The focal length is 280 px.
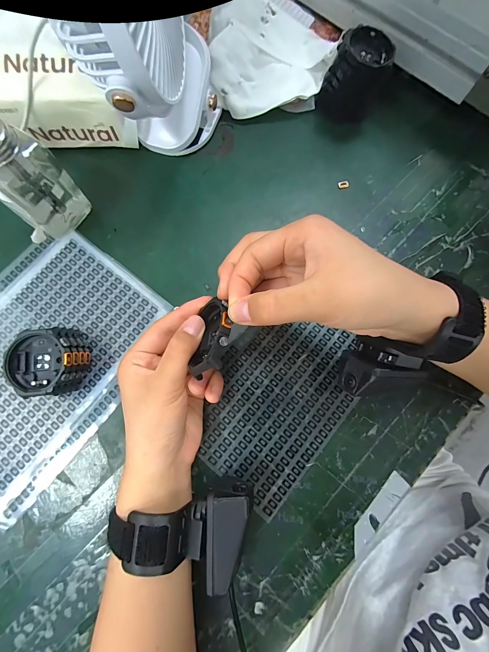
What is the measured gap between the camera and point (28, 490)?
23.7cm

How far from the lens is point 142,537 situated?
17.8 centimetres

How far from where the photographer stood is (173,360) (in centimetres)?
18.7

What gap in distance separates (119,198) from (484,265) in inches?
15.26

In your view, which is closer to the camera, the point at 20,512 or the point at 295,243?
the point at 295,243

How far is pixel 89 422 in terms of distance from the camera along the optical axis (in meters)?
0.252

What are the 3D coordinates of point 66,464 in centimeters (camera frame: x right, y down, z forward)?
(-15.4, 12.0, 24.5)

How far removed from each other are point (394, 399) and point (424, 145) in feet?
0.961

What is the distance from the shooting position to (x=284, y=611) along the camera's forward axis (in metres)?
0.221

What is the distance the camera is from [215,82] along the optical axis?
30.6cm

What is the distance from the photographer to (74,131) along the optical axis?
29.5 cm

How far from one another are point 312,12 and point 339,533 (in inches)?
21.56

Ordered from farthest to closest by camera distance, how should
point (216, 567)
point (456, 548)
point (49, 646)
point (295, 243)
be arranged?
point (456, 548) > point (49, 646) > point (216, 567) > point (295, 243)

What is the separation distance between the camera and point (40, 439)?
0.800ft

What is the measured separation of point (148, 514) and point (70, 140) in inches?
14.47

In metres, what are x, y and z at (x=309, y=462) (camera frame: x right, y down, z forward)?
(0.056, 0.118, 0.245)

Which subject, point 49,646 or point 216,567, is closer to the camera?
point 216,567

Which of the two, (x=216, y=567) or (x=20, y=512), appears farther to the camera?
(x=20, y=512)

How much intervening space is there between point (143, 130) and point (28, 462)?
0.343m

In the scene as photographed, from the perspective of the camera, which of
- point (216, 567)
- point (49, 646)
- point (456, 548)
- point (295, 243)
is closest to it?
point (295, 243)

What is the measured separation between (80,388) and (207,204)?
22.3 centimetres

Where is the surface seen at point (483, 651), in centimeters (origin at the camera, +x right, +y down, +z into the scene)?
(18.2, 24.8, 21.5)

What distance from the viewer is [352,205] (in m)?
0.304
